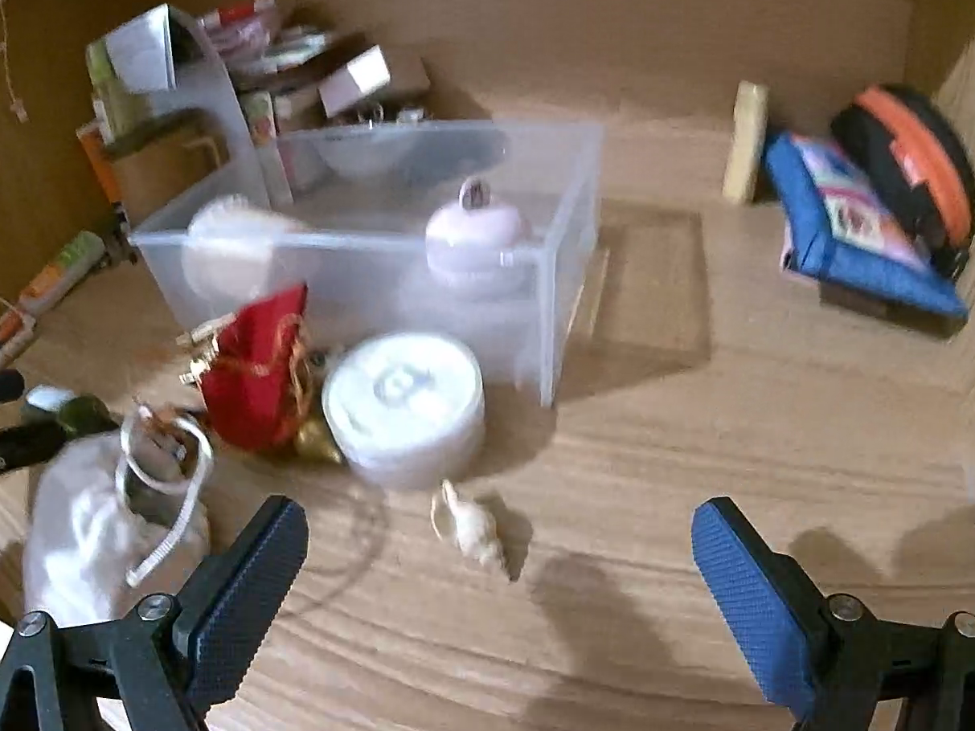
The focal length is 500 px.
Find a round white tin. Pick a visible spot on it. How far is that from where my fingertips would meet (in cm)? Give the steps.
Where the fingertips would meet: at (501, 506), depth ≈ 12.9 cm
Round white tin: at (409, 410), depth ≈ 18.4 cm
Ahead = object depth - fingertip depth = 18.4 - 12.9 = 5.5 cm
Right of the fingertips ≈ -3.4 cm
Down from the fingertips ≈ -2.1 cm
Straight-line distance = √(ahead² + right² + down²) = √(5.5² + (-3.4)² + (-2.1)²) = 6.8 cm
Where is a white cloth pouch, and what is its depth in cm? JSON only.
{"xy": [88, 535], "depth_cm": 12.0}
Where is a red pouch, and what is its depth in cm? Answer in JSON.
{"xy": [256, 366], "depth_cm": 20.0}
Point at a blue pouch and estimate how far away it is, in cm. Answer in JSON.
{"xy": [859, 230], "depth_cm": 22.0}
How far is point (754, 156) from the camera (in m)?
0.321
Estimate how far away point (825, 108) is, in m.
0.309
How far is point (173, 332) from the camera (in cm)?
28.1
